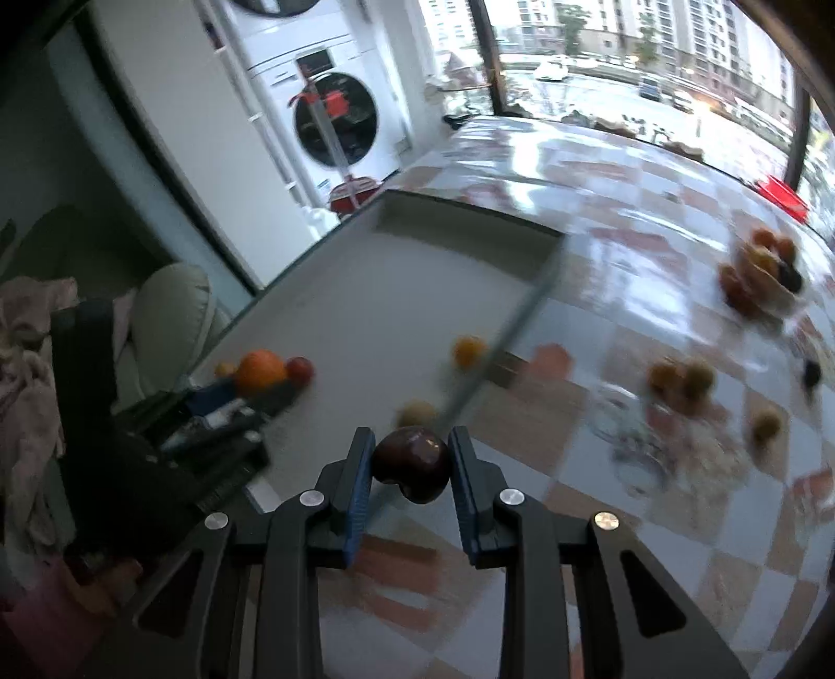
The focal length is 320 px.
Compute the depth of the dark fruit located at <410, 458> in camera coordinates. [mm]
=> approximately 100 mm
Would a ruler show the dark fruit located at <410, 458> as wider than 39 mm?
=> no
